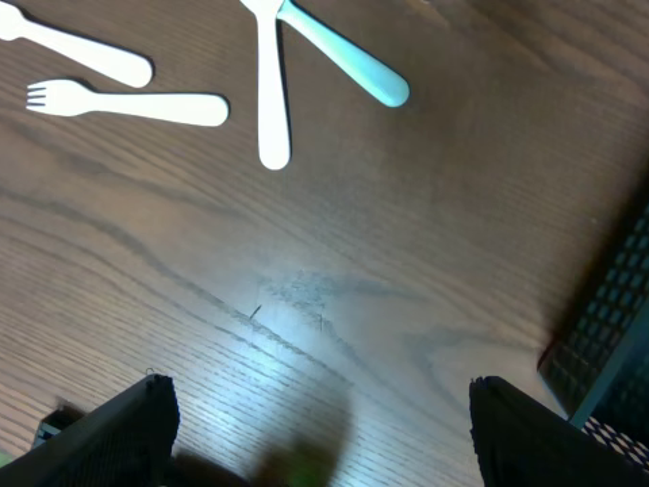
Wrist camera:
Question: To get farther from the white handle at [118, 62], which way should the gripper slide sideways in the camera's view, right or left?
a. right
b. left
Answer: a

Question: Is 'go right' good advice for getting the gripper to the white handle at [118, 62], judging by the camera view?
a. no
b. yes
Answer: a

